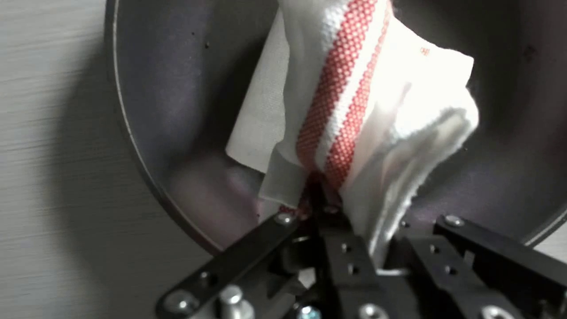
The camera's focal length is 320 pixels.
From where the camera sits, does the towel at column 336, row 97 lie nearer than the spot at pixel column 285, row 173? (Y/N) Answer: Y.
From where this photo was taken, how far away is the spot at pixel column 223, row 122? Answer: Estimated at 24.6 cm.
